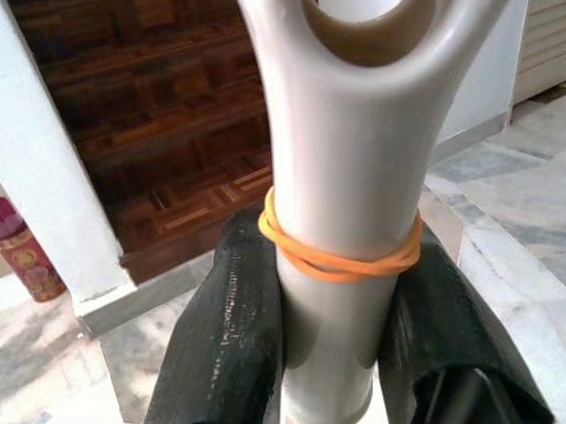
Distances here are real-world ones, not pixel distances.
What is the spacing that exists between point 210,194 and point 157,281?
274mm

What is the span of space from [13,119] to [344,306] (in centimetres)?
90.0

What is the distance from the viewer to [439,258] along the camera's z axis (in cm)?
7.2

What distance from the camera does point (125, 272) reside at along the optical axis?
3.374ft

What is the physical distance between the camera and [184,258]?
1.088 m

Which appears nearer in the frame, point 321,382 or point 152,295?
point 321,382

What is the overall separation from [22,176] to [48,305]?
504 millimetres

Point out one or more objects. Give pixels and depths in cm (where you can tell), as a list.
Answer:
- red canister (20, 246): 109.4 cm
- broom handle (357, 161)
- orange rubber band (338, 256)

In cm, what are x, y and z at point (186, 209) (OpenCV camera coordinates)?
(-25.9, -0.5, 113.9)

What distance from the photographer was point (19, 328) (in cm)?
113.4

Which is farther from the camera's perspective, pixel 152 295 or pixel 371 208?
pixel 152 295

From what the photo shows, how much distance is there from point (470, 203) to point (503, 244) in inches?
7.72

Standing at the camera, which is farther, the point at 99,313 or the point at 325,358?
the point at 99,313

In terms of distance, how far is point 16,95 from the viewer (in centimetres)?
77.1

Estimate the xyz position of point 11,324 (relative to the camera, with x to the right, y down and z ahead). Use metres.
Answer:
(-0.722, 0.301, 1.145)

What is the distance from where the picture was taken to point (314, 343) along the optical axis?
74 millimetres

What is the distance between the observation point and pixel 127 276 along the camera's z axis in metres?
1.036

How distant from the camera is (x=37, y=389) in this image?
38.09 inches
